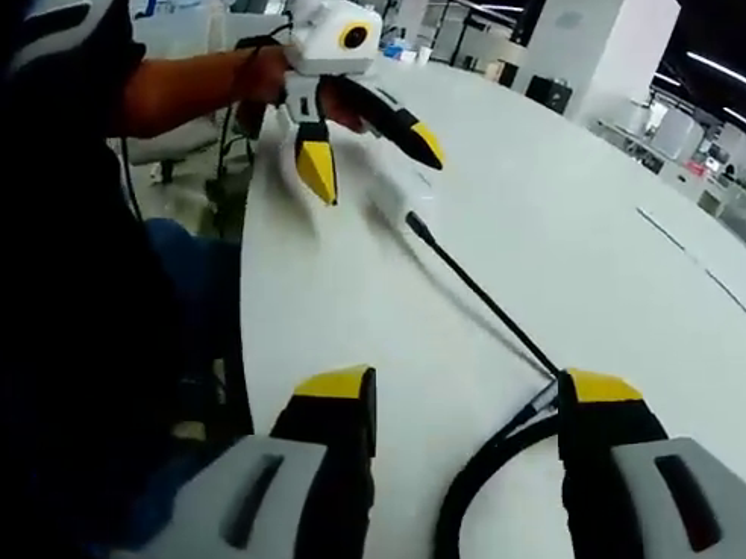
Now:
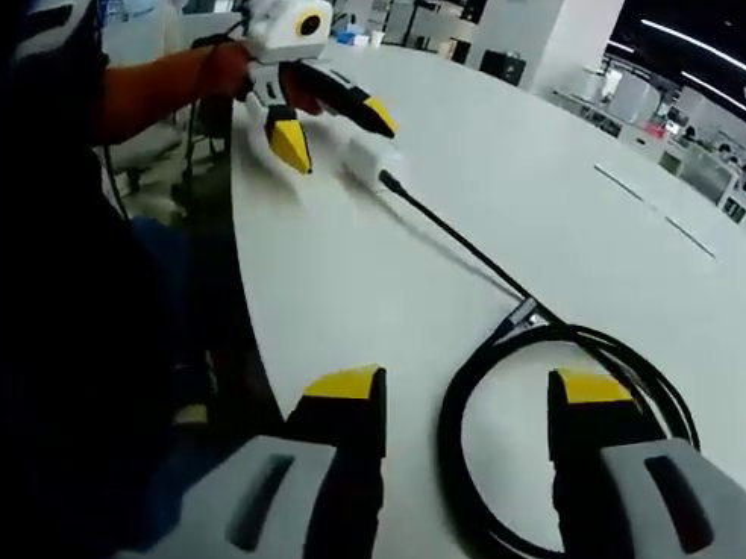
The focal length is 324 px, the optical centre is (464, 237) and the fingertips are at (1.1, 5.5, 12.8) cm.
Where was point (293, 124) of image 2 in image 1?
[322, 147]
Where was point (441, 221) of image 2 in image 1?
[467, 277]
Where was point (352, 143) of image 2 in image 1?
[382, 177]
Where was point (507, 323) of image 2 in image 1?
[529, 409]
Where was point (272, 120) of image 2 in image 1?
[301, 139]
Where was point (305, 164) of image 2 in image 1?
[330, 194]
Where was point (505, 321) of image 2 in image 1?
[527, 407]
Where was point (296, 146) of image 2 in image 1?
[322, 172]
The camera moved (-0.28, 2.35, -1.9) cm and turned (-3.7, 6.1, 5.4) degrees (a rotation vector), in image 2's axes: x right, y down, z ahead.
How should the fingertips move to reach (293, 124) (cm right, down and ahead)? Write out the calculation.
Match in image 1: (322, 147)
Lens distortion: too large to triangulate
Depth ≈ 22.4 cm
Right of the camera ≈ -13.8 cm
Down from the camera ≈ -9.1 cm
From the fingertips = (right, down, depth) - fingertips = (-13.8, -9.1, 22.4) - (1.1, 5.5, 12.8) = (-14.9, -14.6, 9.6) cm
Is that point where the fingertips would close? no
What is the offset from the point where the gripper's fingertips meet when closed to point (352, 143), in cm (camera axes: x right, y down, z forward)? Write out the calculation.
Match in image 1: (382, 177)
Lens distortion: too large to triangulate
Depth ≈ 26.4 cm
Right of the camera ≈ -9.8 cm
Down from the camera ≈ -8.3 cm
From the fingertips = (right, down, depth) - fingertips = (-9.8, -8.3, 26.4) - (1.1, 5.5, 12.8) = (-10.9, -13.8, 13.6) cm
Is that point where the fingertips would close? no
